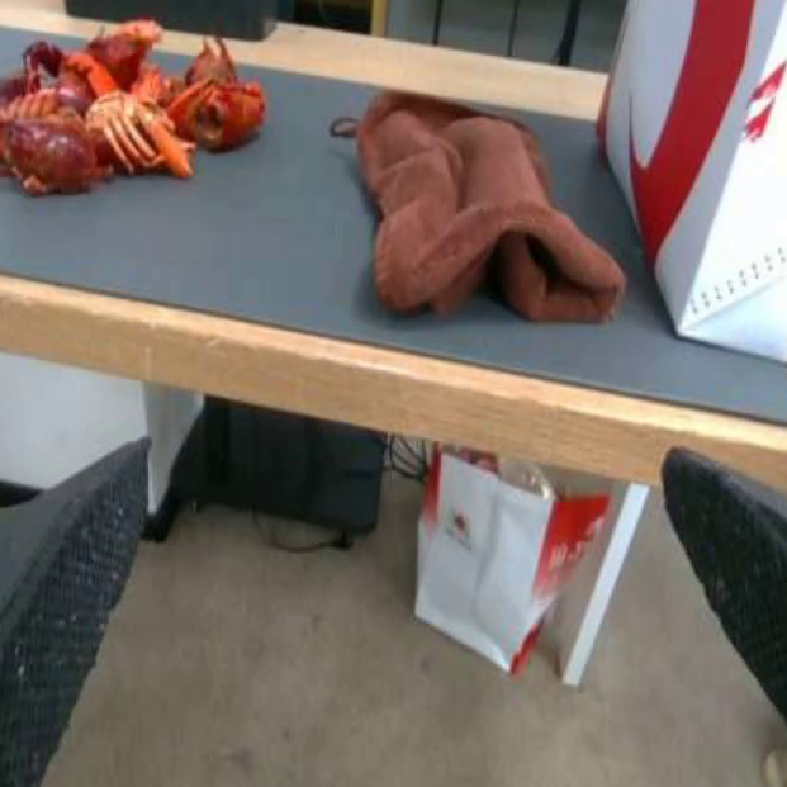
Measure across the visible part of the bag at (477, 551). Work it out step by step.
Physical size ≈ 24.0 cm
Opposite edges: (419, 527), (561, 585)
Size in the image = √((561 − 419)² + (585 − 527)²) = 153 px
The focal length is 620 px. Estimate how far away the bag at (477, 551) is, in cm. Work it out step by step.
Depth = focal length × physical size / size in the image = 620 × 24.0 / 153 = 97.3 cm
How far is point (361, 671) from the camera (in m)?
1.039
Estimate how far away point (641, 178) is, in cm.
33.4
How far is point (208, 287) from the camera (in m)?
0.273
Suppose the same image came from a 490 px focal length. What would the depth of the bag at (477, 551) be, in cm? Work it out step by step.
Depth = focal length × physical size / size in the image = 490 × 24.0 / 153 = 76.9 cm
